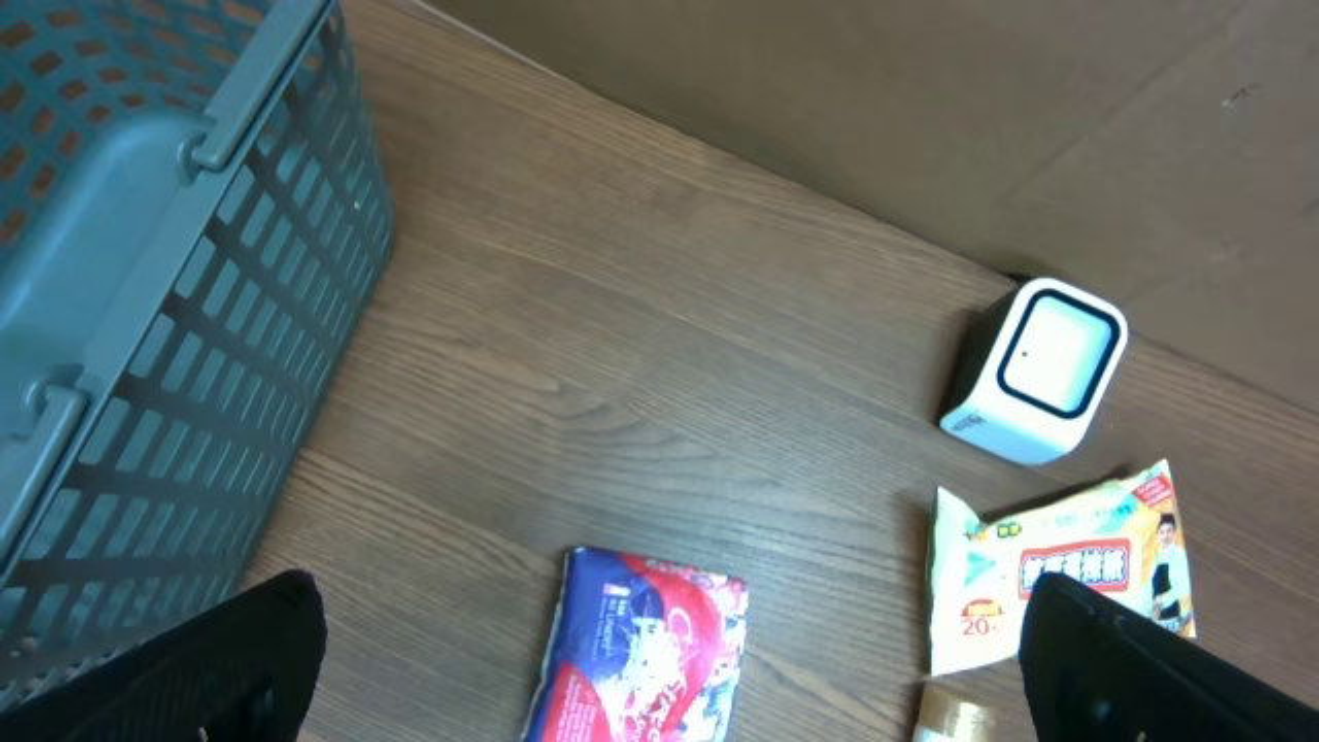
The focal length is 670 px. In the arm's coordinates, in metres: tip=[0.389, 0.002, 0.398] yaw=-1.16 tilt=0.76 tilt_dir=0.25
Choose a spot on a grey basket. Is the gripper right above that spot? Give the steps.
Grey basket: pixel (198, 217)
Spot straight below the gripper: (573, 582)
Gap right in the image ≈ -0.154 m
Gap up in the image ≈ 0.132 m
Image right, in the arm's axes = (cos(yaw), sin(yaw)) = (cos(-1.16), sin(-1.16)) = (0.399, -0.917)
Image up, in the arm's axes = (-sin(yaw), cos(yaw)) = (0.917, 0.399)
Move = gap right × image right + gap up × image up = -0.154 × (0.399, -0.917) + 0.132 × (0.917, 0.399) = (0.060, 0.194) m
Goal = tip + move = (0.389, 0.002) + (0.060, 0.194) = (0.449, 0.196) m
Length of the move = √(0.060² + 0.194²) = 0.203 m
Lined up (within 0.02 m)? 0.203 ≥ 0.02, so no
